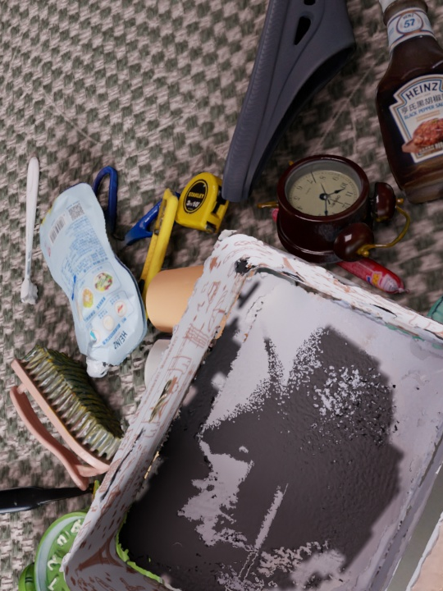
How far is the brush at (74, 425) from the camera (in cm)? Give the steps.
Opposite edges: (26, 354), (106, 472)
Physical span across the line of sight ≈ 13.9 cm
Apparent span = √((106 − 26)² + (472 − 354)²) = 143 px
Focal length ≈ 750 px
Distance = focal length × physical span ÷ apparent span = 750 × 13.9 ÷ 143 = 72.9 cm
